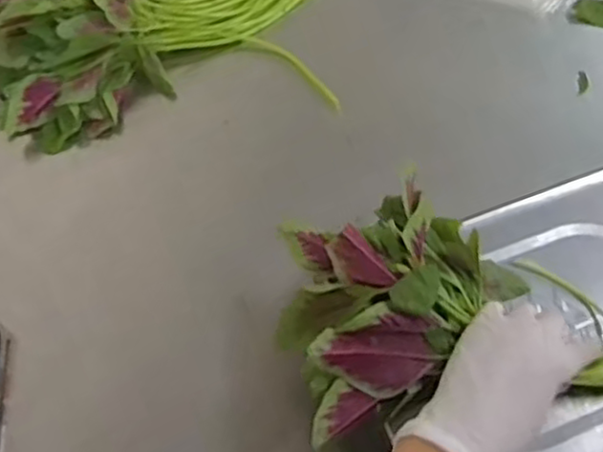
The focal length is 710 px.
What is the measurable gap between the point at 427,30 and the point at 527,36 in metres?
0.121

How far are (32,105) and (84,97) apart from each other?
2.06 inches

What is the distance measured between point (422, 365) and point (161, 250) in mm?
326

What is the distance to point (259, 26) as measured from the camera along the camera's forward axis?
81.4cm

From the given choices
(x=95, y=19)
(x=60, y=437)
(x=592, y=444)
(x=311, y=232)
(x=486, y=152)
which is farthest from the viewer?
(x=486, y=152)

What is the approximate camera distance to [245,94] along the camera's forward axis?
2.561ft

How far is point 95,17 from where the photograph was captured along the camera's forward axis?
0.728 m

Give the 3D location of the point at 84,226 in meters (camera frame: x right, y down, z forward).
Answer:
(-0.217, 0.000, 0.721)

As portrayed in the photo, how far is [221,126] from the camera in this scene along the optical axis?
2.509ft

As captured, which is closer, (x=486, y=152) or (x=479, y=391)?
(x=479, y=391)

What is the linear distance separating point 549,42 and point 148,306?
21.37 inches

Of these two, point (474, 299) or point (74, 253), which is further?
point (74, 253)

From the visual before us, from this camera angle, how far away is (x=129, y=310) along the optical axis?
0.709 m

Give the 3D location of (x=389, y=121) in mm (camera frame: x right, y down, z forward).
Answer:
(94, -112, 748)

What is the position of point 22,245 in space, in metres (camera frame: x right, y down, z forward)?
(-0.270, 0.018, 0.703)

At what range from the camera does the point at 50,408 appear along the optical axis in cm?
64.8

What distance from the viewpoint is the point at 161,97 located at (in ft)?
2.617

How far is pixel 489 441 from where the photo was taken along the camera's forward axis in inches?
16.73

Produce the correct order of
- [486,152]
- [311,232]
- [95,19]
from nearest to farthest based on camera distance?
[311,232], [95,19], [486,152]

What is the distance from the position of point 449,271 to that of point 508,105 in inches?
14.82

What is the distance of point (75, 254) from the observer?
706 millimetres

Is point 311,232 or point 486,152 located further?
point 486,152

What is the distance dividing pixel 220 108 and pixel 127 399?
317mm
